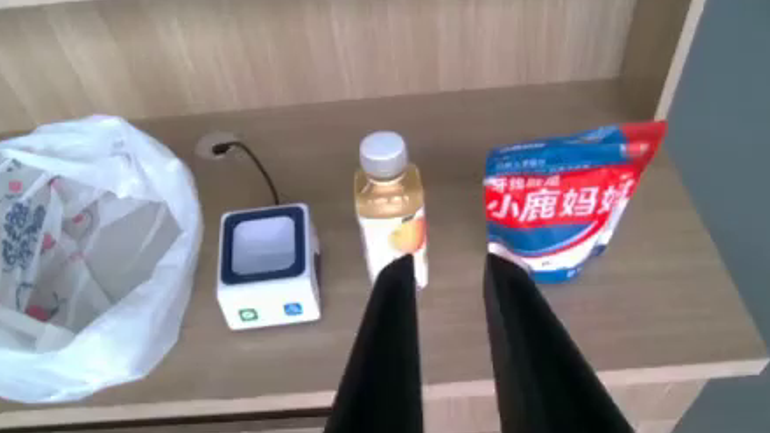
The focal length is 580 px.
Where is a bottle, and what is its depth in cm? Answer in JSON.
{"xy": [388, 200], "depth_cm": 49.9}
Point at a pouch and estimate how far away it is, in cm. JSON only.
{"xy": [563, 200], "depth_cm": 53.7}
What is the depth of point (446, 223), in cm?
67.5
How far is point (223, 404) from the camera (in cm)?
55.4
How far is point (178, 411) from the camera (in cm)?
55.9
